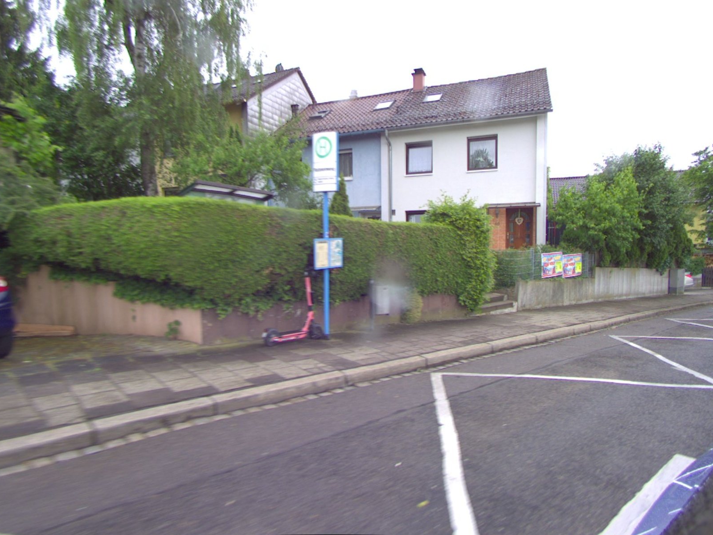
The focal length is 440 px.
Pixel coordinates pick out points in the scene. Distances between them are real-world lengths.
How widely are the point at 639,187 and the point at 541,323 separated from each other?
10545 millimetres

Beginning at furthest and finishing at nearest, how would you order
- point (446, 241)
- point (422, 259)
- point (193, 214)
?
point (446, 241), point (422, 259), point (193, 214)

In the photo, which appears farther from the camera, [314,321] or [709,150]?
[709,150]

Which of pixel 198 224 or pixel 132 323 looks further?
pixel 132 323

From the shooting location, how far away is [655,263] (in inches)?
790

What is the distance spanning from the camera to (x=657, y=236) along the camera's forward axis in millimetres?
18210

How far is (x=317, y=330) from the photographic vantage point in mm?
7263

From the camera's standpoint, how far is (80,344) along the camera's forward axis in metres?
6.28

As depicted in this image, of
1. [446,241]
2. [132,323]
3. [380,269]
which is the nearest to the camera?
[132,323]

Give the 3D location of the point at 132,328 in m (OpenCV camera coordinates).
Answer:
(-3.74, 0.97, 7.18)

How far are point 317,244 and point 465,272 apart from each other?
4.80 metres

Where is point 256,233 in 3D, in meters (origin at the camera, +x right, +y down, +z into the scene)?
(-1.47, -0.48, 6.43)

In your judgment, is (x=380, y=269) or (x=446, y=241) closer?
(x=380, y=269)

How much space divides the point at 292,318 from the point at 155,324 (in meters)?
2.20

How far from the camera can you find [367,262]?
8119 millimetres

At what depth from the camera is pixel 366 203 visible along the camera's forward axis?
19.3m

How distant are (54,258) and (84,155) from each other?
7.20 m

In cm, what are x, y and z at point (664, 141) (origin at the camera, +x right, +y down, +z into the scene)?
(1195, -470, 1785)

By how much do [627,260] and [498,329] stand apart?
1141cm

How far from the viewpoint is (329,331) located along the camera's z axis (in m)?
7.72

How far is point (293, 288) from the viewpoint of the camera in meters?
7.35

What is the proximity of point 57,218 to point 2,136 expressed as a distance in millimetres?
3625

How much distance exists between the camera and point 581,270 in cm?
1525
